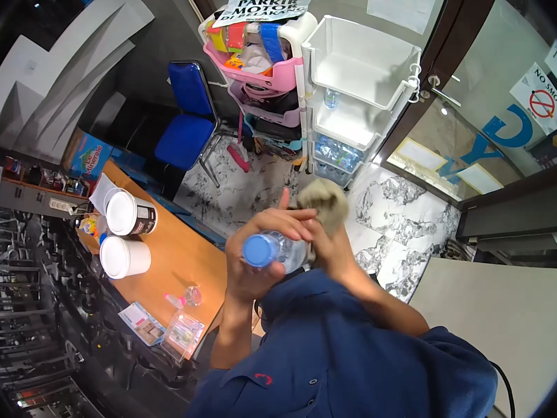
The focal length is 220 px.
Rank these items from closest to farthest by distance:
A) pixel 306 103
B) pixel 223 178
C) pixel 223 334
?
pixel 223 334 → pixel 306 103 → pixel 223 178

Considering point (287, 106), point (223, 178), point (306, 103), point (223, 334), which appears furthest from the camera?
point (223, 178)

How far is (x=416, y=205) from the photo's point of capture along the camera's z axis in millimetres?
1601

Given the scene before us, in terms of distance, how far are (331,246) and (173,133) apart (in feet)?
5.16

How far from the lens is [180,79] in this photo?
1.23 metres

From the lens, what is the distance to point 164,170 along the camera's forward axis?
1920mm

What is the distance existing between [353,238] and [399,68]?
1274 mm

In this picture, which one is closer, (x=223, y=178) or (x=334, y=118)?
(x=334, y=118)

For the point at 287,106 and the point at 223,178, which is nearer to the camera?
the point at 287,106

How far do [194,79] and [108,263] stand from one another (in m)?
1.24

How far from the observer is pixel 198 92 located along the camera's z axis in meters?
1.27

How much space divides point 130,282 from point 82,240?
0.47 m

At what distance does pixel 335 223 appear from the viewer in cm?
28.9

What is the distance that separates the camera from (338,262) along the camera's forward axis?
0.29m

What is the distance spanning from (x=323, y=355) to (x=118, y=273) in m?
0.93

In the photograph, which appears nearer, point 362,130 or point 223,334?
point 223,334

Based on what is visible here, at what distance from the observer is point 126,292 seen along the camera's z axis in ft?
3.20

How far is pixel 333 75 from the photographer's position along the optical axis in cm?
63.0

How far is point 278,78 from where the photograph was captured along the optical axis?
62.5cm

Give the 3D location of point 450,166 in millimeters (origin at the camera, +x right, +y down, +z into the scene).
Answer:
(1680, -420, 1567)

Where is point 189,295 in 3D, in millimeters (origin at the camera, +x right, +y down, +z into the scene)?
(-377, 370, 807)

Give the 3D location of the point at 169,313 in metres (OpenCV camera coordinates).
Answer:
(-0.549, 0.527, 0.894)

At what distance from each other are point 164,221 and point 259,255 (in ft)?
3.13
